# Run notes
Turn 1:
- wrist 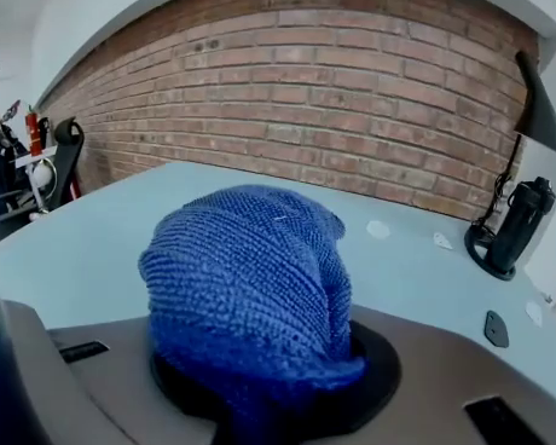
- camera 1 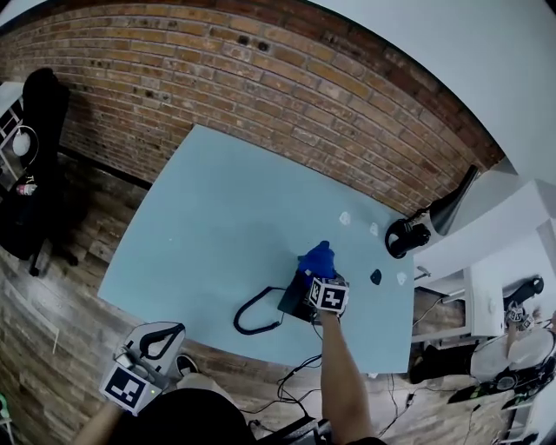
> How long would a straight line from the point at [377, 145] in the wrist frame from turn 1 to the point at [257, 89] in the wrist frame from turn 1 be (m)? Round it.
Around 0.39 m.
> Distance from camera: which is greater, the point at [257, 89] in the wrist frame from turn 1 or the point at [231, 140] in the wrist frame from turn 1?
The point at [231, 140] in the wrist frame from turn 1.
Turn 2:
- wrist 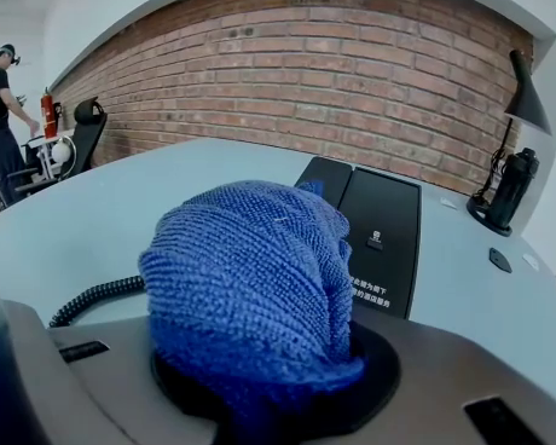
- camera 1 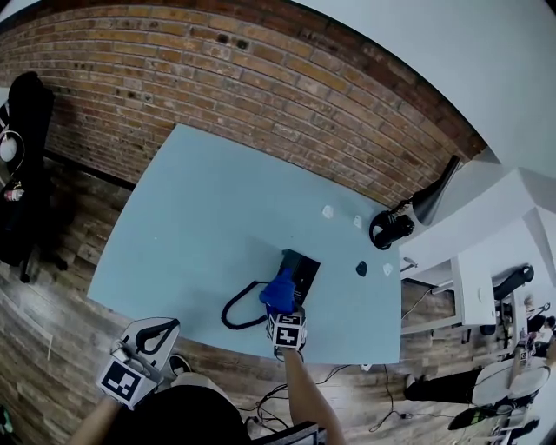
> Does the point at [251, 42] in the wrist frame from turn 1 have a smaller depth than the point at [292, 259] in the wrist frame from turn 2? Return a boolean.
False
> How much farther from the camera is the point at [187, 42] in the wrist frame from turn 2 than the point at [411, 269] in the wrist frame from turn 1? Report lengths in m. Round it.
0.26 m.
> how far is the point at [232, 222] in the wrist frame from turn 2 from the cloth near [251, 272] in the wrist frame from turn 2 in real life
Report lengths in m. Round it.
Around 0.02 m.
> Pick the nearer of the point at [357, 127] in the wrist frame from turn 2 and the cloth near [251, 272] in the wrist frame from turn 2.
The cloth near [251, 272] in the wrist frame from turn 2.
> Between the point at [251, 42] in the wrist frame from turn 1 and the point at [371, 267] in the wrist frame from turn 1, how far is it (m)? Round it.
Around 0.66 m.
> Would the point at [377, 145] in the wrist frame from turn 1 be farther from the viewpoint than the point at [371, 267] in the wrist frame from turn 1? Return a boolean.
True
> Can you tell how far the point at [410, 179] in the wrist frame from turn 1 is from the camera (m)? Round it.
Around 0.45 m.
